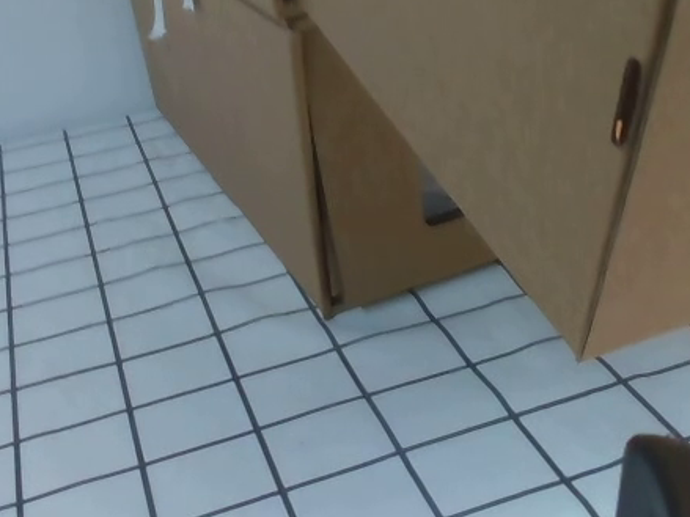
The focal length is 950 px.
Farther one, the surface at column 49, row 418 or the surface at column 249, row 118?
the surface at column 249, row 118
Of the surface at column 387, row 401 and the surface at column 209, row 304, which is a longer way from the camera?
The more distant is the surface at column 209, row 304.
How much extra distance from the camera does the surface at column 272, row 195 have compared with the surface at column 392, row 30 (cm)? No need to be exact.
Around 18 centimetres deeper.
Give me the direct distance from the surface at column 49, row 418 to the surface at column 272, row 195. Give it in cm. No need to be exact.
approx 15 centimetres
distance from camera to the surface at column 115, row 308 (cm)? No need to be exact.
Roughly 49 centimetres from the viewpoint.
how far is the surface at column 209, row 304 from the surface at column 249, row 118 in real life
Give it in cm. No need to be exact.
About 10 centimetres.
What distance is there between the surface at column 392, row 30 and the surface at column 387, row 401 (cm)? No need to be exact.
16 centimetres
